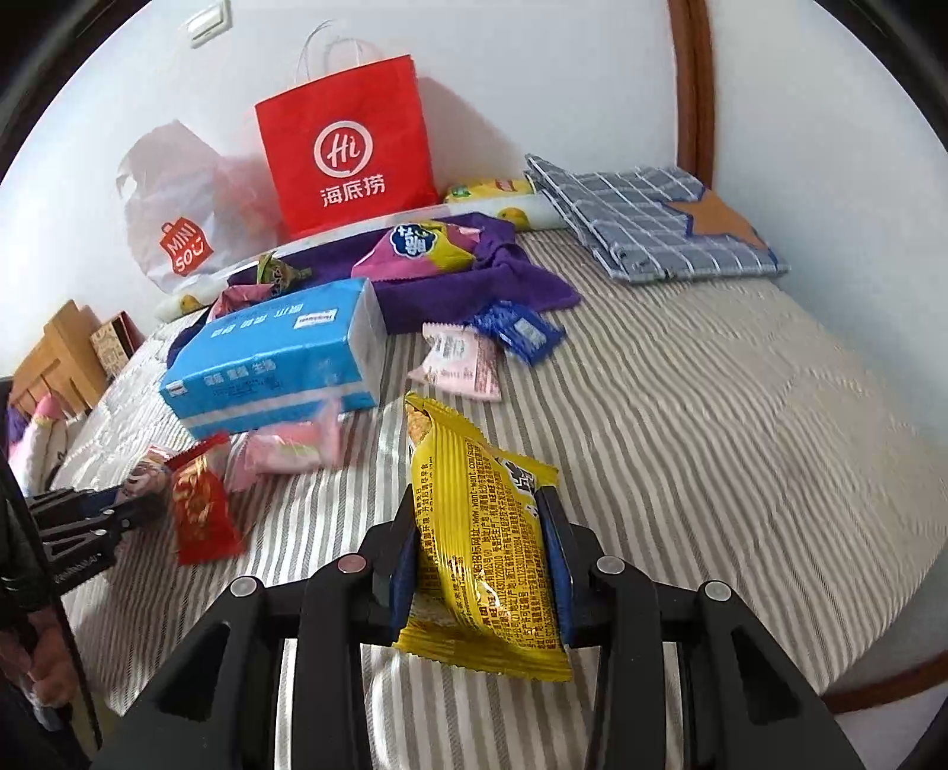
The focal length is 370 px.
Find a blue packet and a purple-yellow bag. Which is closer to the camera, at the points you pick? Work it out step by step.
Blue packet: pixel (522, 332), depth ≈ 23.6 cm
Purple-yellow bag: pixel (421, 249), depth ≈ 28.2 cm
Comparison: 23.6 < 28.2
Answer: blue packet
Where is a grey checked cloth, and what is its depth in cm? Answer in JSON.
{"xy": [646, 220], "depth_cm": 36.6}
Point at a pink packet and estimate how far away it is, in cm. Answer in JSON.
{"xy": [463, 362], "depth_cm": 21.5}
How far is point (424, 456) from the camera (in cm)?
10.2
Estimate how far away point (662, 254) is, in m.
0.30
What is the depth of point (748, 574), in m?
0.12
